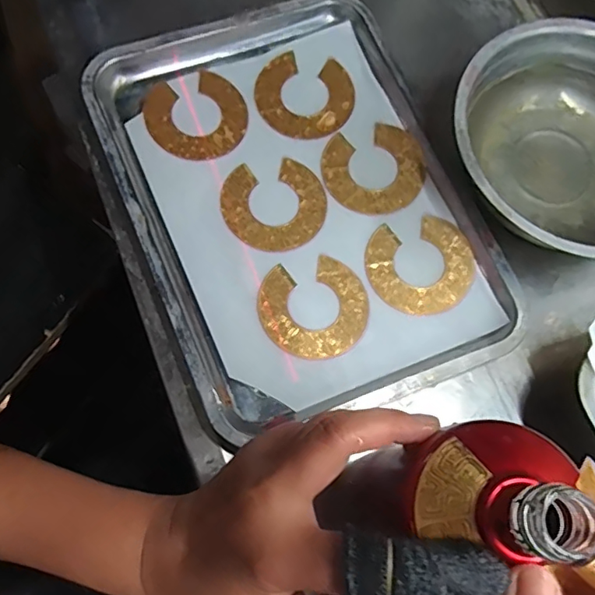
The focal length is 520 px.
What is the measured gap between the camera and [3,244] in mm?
548

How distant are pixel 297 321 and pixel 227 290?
59mm

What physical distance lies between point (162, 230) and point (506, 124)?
302 mm

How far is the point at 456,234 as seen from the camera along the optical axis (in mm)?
441

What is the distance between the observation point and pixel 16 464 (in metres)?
0.27

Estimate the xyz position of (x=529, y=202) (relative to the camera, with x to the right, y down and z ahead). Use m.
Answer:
(0.191, -0.074, 0.467)

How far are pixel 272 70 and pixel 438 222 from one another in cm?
19.6

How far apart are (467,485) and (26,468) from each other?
0.737 feet

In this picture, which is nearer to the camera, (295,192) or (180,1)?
(295,192)

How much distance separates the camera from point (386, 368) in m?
0.39

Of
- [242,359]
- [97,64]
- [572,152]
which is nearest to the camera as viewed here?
[242,359]

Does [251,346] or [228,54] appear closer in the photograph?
[251,346]

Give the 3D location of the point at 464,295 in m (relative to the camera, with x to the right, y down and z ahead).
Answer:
(0.129, 0.001, 0.423)

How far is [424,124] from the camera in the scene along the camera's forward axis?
47.2cm

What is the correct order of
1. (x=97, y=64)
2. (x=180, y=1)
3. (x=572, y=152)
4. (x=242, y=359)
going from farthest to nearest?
(x=180, y=1) > (x=572, y=152) > (x=97, y=64) > (x=242, y=359)

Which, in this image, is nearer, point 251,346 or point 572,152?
point 251,346

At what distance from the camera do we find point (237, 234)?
42.2 cm

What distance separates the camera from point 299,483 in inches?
8.13

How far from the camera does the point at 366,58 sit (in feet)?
1.60

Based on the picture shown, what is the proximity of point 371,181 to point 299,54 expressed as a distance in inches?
5.31

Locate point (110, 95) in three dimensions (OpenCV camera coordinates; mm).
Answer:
(-154, -162, 442)

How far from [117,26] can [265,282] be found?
28.2cm

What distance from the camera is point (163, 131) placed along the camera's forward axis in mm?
444
